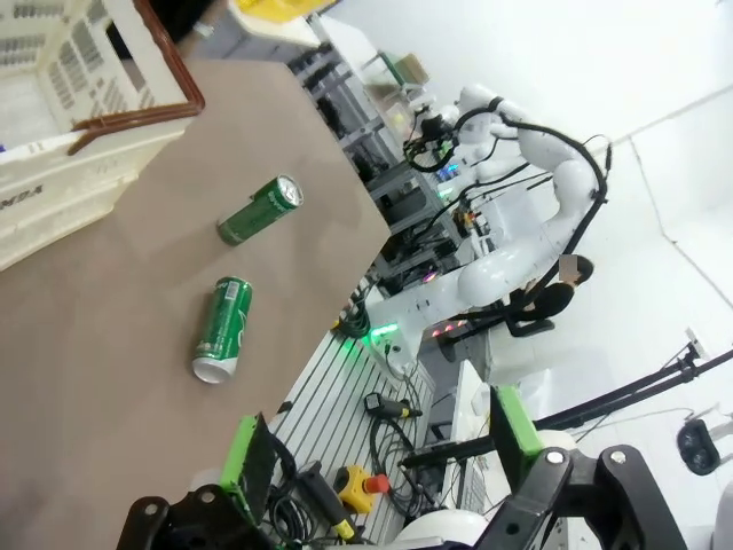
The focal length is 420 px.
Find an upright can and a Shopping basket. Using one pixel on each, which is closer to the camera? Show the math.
Upright can: at (261, 210), depth: about 63.1 cm
Shopping basket: at (138, 115), depth: about 29.2 cm
Compare the depths: 29.2 < 63.1
Closer to the camera: Shopping basket
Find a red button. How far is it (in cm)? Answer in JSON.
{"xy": [378, 484], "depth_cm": 82.4}
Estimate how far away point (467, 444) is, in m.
0.919
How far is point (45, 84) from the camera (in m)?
0.401
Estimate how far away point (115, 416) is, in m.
0.375
